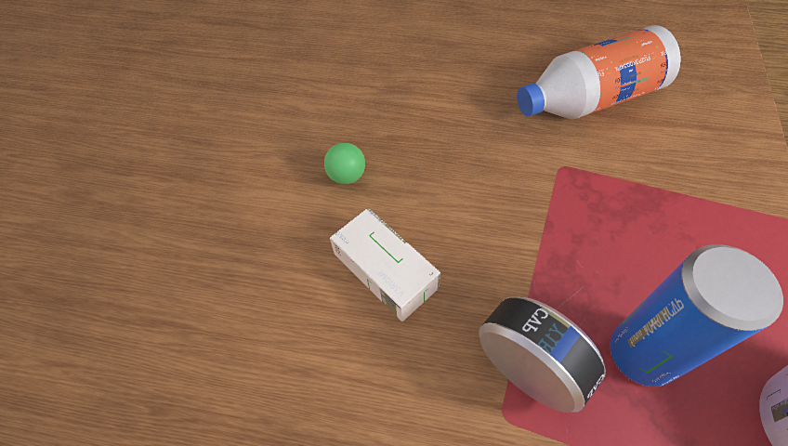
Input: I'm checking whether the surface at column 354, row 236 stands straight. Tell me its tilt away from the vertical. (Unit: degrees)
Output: Approximately 90°.
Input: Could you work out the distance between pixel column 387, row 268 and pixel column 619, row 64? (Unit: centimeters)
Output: Approximately 30.2 cm.
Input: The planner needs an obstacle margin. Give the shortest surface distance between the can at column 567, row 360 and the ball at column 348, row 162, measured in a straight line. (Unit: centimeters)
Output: Approximately 18.4 cm.
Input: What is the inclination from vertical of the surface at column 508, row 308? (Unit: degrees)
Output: Approximately 38°.
